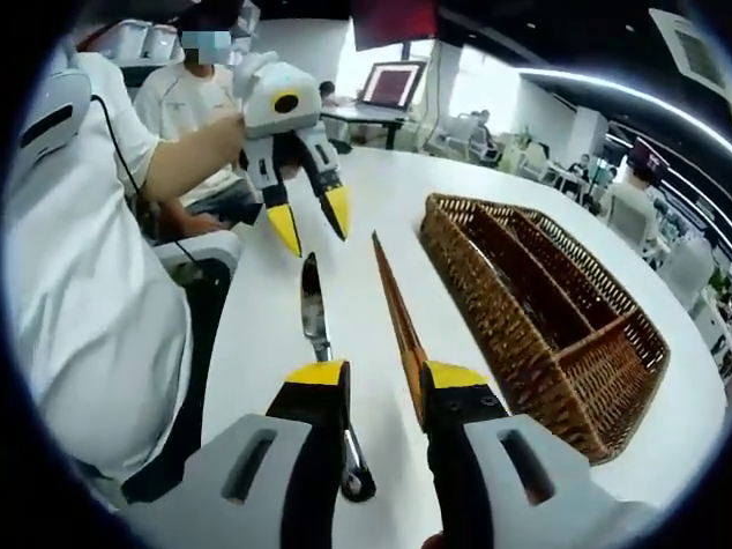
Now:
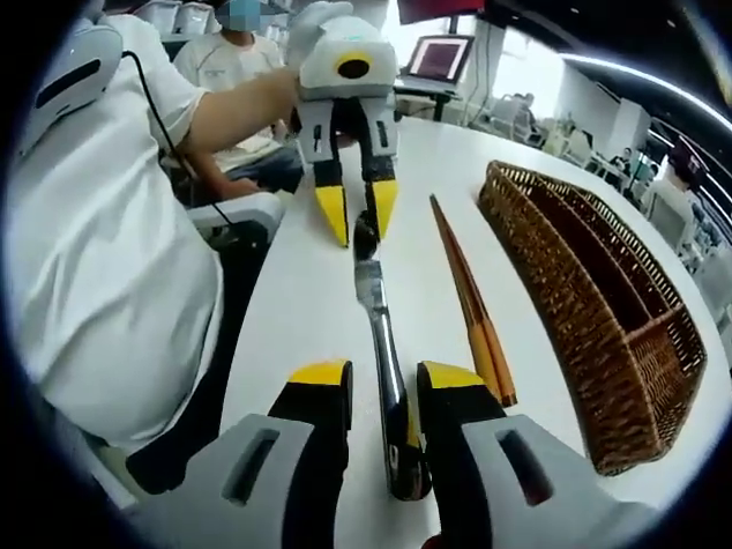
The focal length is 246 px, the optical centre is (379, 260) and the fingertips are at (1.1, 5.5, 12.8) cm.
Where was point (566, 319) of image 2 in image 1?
[500, 340]
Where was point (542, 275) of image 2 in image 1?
[477, 300]
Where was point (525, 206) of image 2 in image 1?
[458, 238]
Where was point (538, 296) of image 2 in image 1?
[473, 321]
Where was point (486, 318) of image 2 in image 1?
[418, 345]
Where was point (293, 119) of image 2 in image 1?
[241, 159]
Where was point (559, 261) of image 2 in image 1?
[490, 288]
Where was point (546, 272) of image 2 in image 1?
[480, 298]
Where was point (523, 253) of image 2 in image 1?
[458, 282]
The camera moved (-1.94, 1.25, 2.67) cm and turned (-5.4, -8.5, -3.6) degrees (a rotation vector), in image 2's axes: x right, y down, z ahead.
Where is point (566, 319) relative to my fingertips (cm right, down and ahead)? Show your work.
In image 1: (500, 340)
Lens distortion: too large to triangulate
Depth by eye ≈ 14.0 cm
Right of the camera ≈ 13.9 cm
Down from the camera ≈ 4.4 cm
From the fingertips = (right, down, depth) - fingertips = (13.9, 4.4, 14.0) - (1.1, 5.5, 12.8) = (12.8, -1.1, 1.2) cm
Between the fingers? no
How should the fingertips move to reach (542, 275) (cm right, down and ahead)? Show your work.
In image 1: (477, 300)
Lens distortion: too large to triangulate
Depth by eye ≈ 17.4 cm
Right of the camera ≈ 13.7 cm
Down from the camera ≈ 1.3 cm
From the fingertips = (right, down, depth) - fingertips = (13.7, 1.3, 17.4) - (1.1, 5.5, 12.8) = (12.6, -4.2, 4.6) cm
Between the fingers? no
